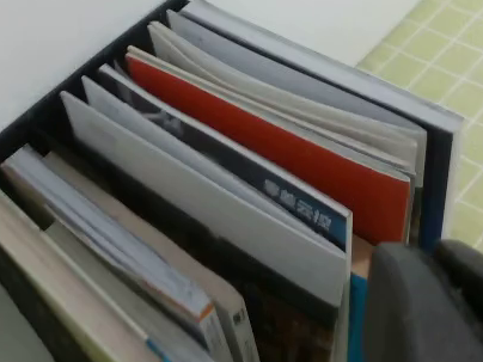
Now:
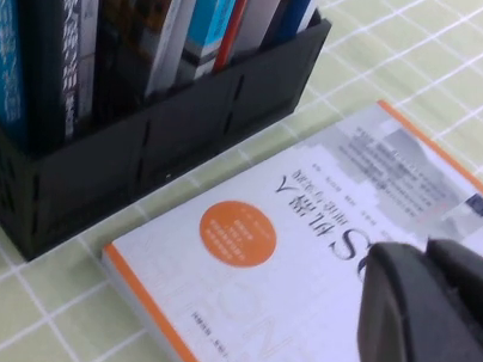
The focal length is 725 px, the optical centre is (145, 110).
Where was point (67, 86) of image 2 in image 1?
out of view
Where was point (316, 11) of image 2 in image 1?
hidden
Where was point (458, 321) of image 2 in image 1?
on the gripper
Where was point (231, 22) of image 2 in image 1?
hidden
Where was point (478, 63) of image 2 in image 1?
out of view
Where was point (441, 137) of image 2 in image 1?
out of view
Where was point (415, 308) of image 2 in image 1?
on the gripper
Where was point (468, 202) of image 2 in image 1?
out of view
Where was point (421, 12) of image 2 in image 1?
out of view
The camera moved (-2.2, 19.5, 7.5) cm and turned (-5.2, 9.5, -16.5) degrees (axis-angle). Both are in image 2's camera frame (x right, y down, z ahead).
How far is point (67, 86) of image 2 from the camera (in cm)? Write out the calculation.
Match in image 1: out of view, so can't triangulate
Depth ~ 39.8 cm
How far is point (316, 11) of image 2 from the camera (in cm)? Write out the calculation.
Match in image 1: hidden, so can't triangulate
Depth ~ 53.3 cm
